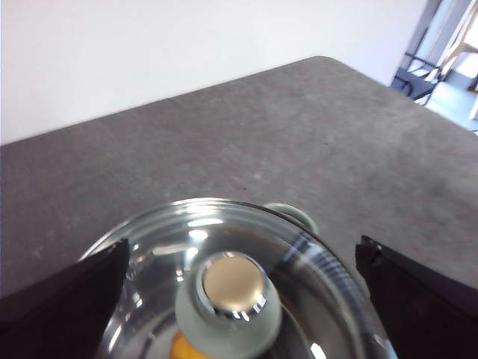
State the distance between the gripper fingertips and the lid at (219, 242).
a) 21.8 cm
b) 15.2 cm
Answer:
a)
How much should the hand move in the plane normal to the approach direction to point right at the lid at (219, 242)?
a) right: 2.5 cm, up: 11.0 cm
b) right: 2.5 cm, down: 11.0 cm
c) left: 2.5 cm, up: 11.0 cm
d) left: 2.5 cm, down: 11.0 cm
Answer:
d)
